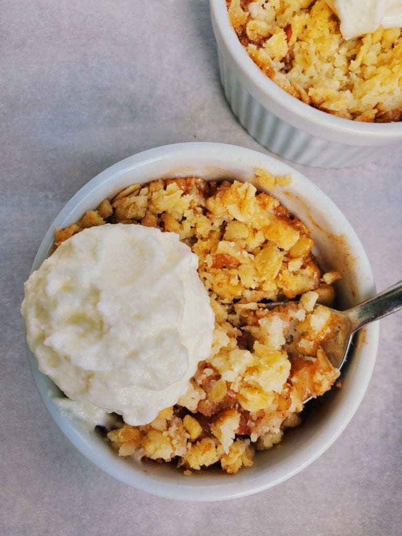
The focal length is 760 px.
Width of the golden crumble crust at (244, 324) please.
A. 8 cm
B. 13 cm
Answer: A
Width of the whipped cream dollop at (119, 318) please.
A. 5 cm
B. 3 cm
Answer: A
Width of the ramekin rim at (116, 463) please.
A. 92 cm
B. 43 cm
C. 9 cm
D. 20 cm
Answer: C
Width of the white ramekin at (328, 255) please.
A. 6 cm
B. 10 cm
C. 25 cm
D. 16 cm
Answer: B
